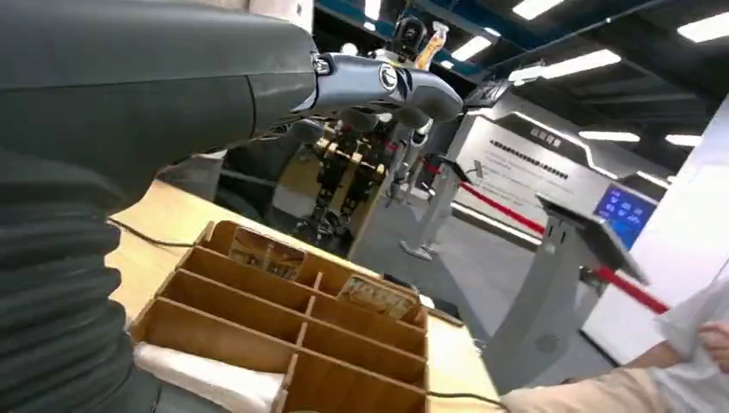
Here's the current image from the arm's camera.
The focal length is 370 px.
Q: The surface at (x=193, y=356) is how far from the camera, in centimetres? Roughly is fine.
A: 24 centimetres
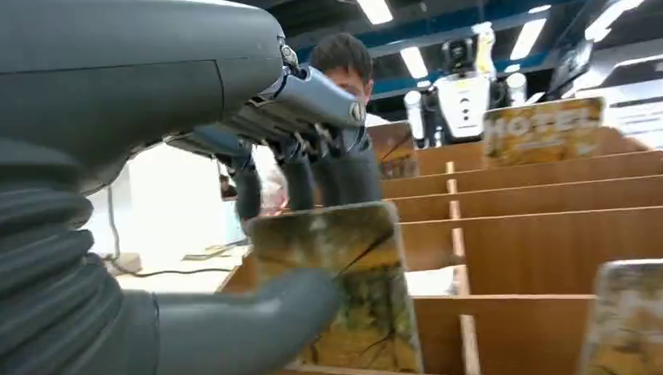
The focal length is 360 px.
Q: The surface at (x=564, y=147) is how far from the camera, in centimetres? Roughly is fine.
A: 19 centimetres
